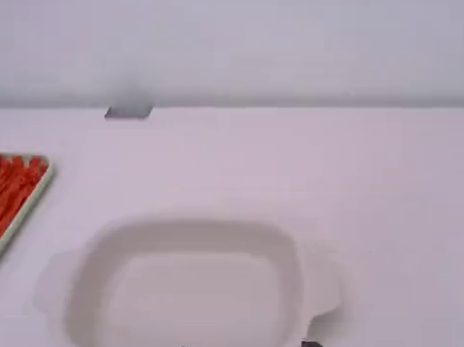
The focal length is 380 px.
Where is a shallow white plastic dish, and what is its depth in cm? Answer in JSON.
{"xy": [232, 287], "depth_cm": 33.6}
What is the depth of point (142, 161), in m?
0.467
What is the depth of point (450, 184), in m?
0.417
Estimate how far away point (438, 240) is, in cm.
36.4
